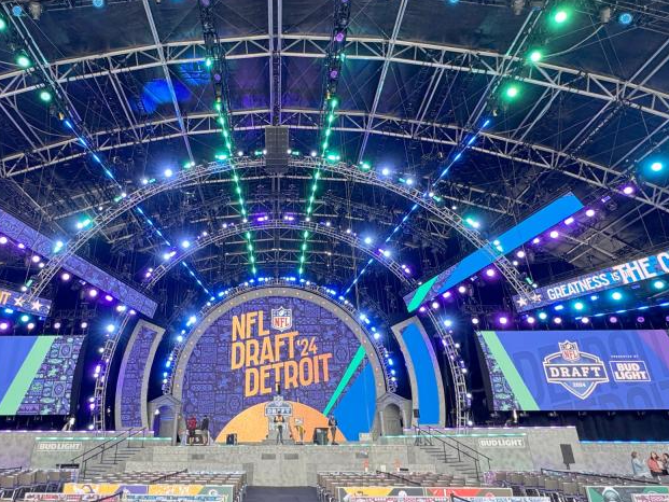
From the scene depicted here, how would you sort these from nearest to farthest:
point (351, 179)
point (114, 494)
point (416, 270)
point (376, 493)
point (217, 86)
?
point (114, 494) < point (376, 493) < point (217, 86) < point (351, 179) < point (416, 270)

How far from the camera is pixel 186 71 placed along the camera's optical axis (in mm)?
15432

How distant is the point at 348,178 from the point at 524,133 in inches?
262

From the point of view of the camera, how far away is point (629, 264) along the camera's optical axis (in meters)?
16.8

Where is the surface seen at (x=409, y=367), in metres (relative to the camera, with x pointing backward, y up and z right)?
(-26.72, -6.62, 4.12)

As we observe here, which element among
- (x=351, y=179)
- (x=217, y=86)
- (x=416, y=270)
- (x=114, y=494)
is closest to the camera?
(x=114, y=494)

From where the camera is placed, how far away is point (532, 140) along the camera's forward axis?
59.9 ft

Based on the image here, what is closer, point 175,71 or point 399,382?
point 175,71

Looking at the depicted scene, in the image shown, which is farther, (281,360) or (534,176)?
(281,360)

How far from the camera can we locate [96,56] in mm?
13767

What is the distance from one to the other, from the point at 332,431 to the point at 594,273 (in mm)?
14200

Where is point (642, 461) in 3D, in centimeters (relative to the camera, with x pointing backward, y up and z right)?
(-2023, -855, 1232)

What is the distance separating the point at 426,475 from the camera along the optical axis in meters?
14.8

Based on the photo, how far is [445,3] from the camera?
13.4 metres

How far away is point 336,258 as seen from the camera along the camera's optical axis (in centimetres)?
3052

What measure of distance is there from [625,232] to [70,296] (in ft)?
90.9

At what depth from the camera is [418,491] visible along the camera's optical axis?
1088 cm

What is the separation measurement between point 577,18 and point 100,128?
16.1 meters

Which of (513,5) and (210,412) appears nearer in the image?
(513,5)

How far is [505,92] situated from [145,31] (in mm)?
10915

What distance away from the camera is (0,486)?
41.3 ft

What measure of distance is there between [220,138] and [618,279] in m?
15.8

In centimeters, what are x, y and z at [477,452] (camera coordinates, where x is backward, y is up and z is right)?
(-1960, -826, 573)
